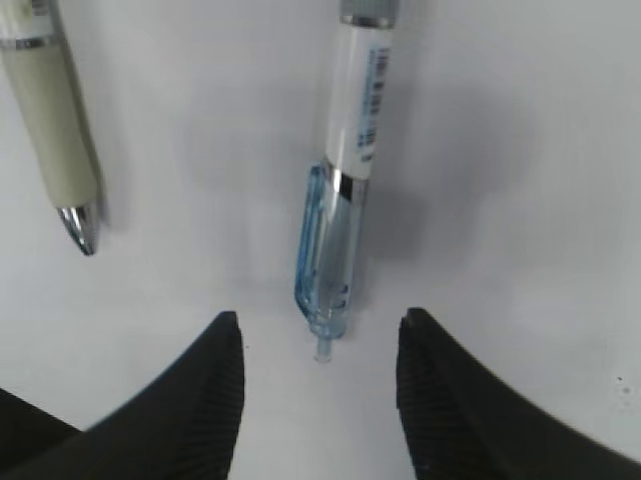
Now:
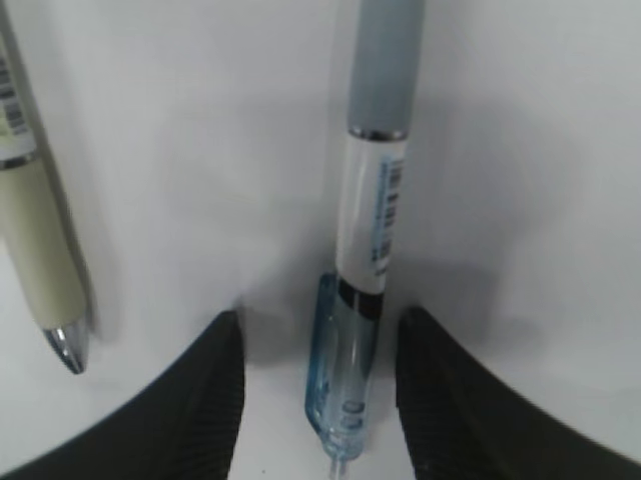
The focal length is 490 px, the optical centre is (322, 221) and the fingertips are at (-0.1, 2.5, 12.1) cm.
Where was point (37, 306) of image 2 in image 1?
[52, 182]
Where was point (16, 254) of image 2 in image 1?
[33, 132]
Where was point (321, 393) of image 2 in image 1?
[309, 280]
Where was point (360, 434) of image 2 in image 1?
[343, 314]
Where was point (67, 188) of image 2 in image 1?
[81, 76]
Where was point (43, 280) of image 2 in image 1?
[58, 159]
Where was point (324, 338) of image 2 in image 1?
[313, 227]
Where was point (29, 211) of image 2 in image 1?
[46, 92]
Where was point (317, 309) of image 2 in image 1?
[307, 199]
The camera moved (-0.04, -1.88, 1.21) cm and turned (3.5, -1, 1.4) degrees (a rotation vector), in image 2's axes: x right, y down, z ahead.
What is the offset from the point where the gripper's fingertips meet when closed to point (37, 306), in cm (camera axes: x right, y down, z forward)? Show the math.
Same point in image 1: (52, 182)
Lens distortion: small
Corrected for the turn = (52, 182) rotated by (-3.5, 1, -1.4) degrees = (63, 219)
Parallax in y = 219 − 306 = -87 px
Pixels from centre = 219 − 221 = -2 px
Depth = (focal length × move down − pixels from centre × move ahead) / parallax = (490 × (-1.88) − (-2) × 1.21) / (-87) = (-921.2 − (-2.42)) / (-87) = -918.78 / (-87) = 10.6 cm
Right of the camera = (x − centre x) × depth / focal length = (37 − 322) × 10.6 / 490 = -6.2 cm
Down from the camera = (y − centre y) × depth / focal length = (306 − 221) × 10.6 / 490 = 1.8 cm
From the fingertips = (right, down, depth) − fingertips = (-6.2, 1.8, 10.6) − (-0.1, 2.5, 12.1) = (-6.1, -0.7, -1.5) cm
Would the fingertips close on that exact spot? no
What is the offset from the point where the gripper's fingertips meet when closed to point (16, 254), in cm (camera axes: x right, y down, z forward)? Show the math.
Same point in image 1: (33, 132)
Lens distortion: small
Corrected for the turn = (33, 132) rotated by (-3.5, 1, -1.4) degrees = (45, 170)
Parallax in y = 170 − 254 = -84 px
Pixels from centre = 170 − 221 = -51 px
Depth = (focal length × move down − pixels from centre × move ahead) / parallax = (490 × (-1.88) − (-51) × 1.21) / (-84) = (-921.2 − (-61.71)) / (-84) = -859.49 / (-84) = 10.2 cm
Right of the camera = (x − centre x) × depth / focal length = (16 − 322) × 10.2 / 490 = -6.4 cm
Down from the camera = (y − centre y) × depth / focal length = (254 − 221) × 10.2 / 490 = 0.7 cm
From the fingertips = (right, down, depth) − fingertips = (-6.4, 0.7, 10.2) − (-0.1, 2.5, 12.1) = (-6.3, -1.8, -1.9) cm
Would the fingertips close on that exact spot? no
